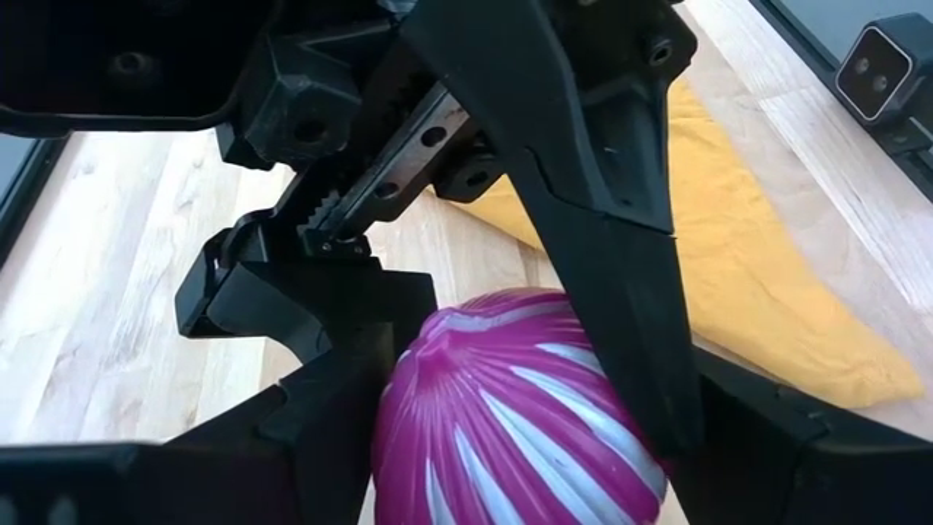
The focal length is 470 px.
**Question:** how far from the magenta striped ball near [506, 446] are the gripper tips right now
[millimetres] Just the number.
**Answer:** 39

